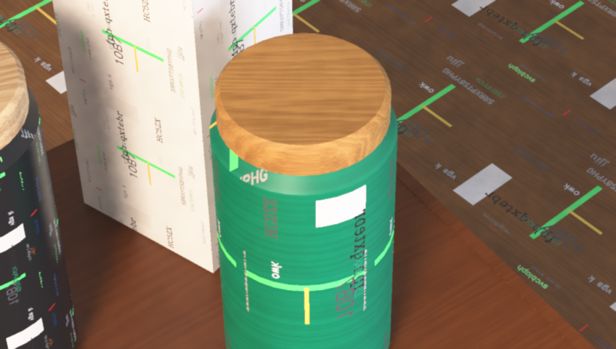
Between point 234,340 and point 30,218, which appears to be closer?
point 30,218

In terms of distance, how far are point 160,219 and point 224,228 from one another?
107mm

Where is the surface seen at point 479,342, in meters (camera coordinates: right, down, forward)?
(0.072, 0.070, 0.696)

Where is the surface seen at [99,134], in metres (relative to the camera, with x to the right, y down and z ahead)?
(-0.089, -0.017, 0.711)

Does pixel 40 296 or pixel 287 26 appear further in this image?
pixel 287 26

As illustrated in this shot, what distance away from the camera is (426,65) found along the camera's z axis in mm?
1537

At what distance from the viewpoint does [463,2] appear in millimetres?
1601

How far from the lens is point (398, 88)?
151.6 cm

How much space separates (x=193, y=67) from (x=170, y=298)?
0.122 m

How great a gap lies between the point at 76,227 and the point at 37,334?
10.3 cm

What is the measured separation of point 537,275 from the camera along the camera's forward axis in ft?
4.443

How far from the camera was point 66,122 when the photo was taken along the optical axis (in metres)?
1.489

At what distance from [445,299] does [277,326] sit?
4.06 inches

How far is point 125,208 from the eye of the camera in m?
0.736

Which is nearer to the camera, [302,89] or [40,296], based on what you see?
[302,89]

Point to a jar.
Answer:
(304, 195)

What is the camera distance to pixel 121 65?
2.195 feet

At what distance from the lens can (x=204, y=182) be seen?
0.684 meters
